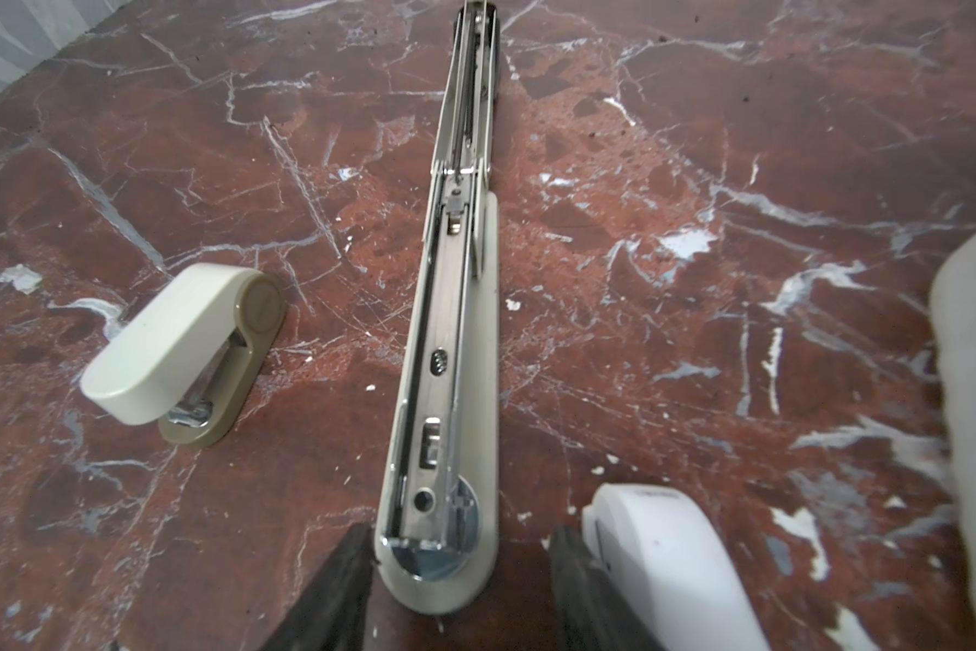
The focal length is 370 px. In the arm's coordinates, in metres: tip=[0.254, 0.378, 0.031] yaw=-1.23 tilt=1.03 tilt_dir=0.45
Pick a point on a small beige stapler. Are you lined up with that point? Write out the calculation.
Small beige stapler: at (183, 351)
Where the gripper would land if it went straight down: (451, 541)
Error right in the image ≈ -0.087 m
Error up in the image ≈ 0.052 m
Image right, in the arm's axes = (cos(yaw), sin(yaw)) = (cos(-1.23), sin(-1.23)) = (0.334, -0.942)
Image up, in the arm's axes = (-sin(yaw), cos(yaw)) = (0.942, 0.334)
Move = error right × image right + error up × image up = -0.087 × (0.334, -0.942) + 0.052 × (0.942, 0.334) = (0.020, 0.099) m
New position = tip + move = (0.254, 0.378) + (0.020, 0.099) = (0.274, 0.477) m
Length of the move = √(0.020² + 0.099²) = 0.101 m
Lined up (within 0.02 m)? 0.101 ≥ 0.02, so no
